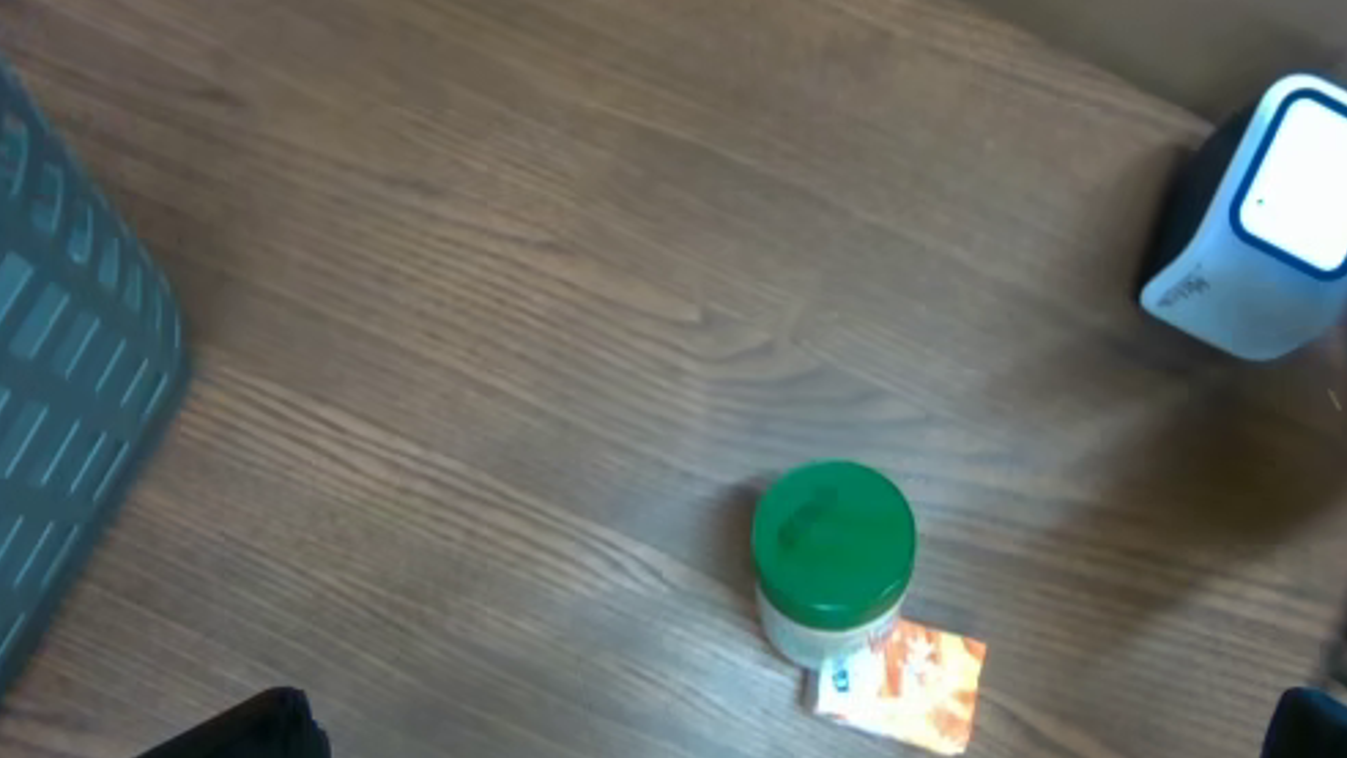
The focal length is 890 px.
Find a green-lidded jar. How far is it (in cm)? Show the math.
Location: (833, 529)
Edge pixels: (835, 461), (835, 655)
Size in the image = 655 - 461 = 194 px
Real size ~ 8.1 cm
Depth = focal length * real size / size in the image = 890 * 8.1 / 194 = 37.2 cm
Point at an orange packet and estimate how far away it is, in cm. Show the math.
Location: (893, 688)
Edge pixels: (828, 660), (976, 701)
Size in the image = sqrt((976 - 828)**2 + (701 - 660)**2) = 154 px
Real size ~ 7.2 cm
Depth = focal length * real size / size in the image = 890 * 7.2 / 154 = 41.6 cm
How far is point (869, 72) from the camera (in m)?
0.51
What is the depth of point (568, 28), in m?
0.48
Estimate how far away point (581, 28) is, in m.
0.49
